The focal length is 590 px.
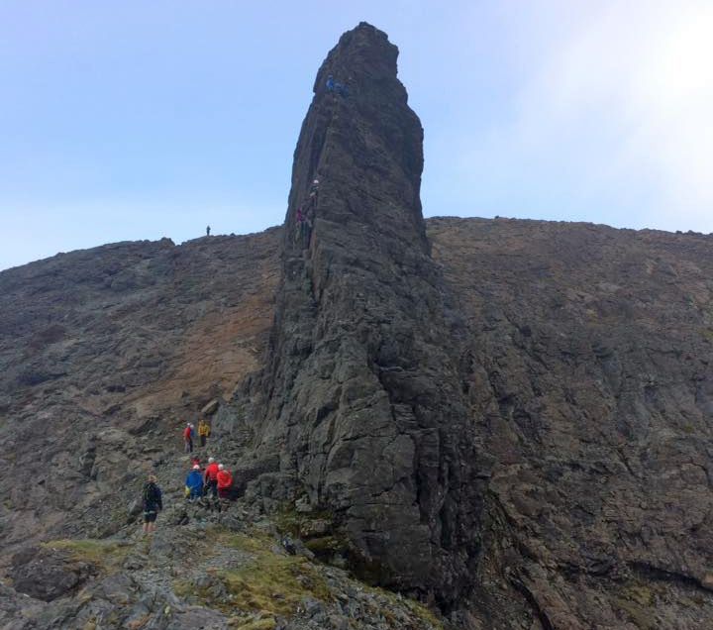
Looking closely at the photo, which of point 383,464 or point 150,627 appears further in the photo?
point 383,464

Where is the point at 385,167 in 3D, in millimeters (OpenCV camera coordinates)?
(1706, -8587, 34406)

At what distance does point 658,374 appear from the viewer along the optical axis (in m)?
33.7

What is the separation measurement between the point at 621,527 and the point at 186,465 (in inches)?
723

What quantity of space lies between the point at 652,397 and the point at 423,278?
565 inches

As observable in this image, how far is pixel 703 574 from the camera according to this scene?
77.0ft

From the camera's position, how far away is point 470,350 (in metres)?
34.1

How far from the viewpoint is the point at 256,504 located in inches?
685

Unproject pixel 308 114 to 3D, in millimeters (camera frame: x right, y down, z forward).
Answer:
(-3136, -13092, 38469)

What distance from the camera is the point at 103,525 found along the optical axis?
20484 mm

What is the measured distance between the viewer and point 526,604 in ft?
67.9

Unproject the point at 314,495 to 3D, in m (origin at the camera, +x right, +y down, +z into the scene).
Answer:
(-1.25, 5.38, 17.53)

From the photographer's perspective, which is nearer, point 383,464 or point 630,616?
point 383,464

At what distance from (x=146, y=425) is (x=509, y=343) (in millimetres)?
21115

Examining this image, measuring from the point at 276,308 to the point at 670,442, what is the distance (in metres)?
20.5

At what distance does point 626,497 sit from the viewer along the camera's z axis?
86.7 feet

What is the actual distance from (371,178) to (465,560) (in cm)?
2069

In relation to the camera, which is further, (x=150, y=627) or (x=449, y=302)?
(x=449, y=302)

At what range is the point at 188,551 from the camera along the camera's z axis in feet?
45.6

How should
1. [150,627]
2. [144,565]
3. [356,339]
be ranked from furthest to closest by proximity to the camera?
[356,339] → [144,565] → [150,627]

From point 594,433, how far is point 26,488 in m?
27.1

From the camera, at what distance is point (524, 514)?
24781 millimetres

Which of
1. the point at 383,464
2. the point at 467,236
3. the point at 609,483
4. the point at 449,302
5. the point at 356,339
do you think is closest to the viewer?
the point at 383,464
